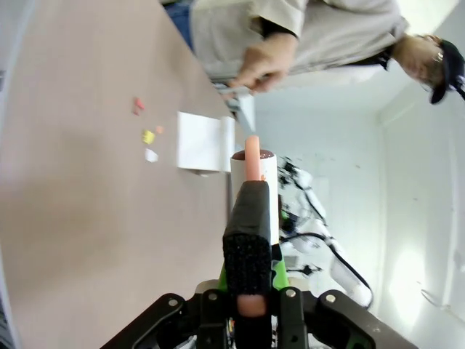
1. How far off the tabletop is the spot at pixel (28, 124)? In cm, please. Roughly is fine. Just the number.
0
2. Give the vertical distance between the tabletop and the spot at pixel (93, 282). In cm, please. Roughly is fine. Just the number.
0
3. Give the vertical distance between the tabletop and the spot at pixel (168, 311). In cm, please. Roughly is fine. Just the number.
14
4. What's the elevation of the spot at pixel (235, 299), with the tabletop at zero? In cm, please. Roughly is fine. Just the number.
16
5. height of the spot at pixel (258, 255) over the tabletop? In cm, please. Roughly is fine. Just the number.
17
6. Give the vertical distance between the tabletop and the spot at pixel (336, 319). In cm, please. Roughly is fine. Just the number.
21
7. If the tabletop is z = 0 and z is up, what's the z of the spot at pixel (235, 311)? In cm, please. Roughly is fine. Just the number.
16
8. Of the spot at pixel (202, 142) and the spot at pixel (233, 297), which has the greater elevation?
spot at pixel (233, 297)
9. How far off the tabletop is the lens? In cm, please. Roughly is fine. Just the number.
18
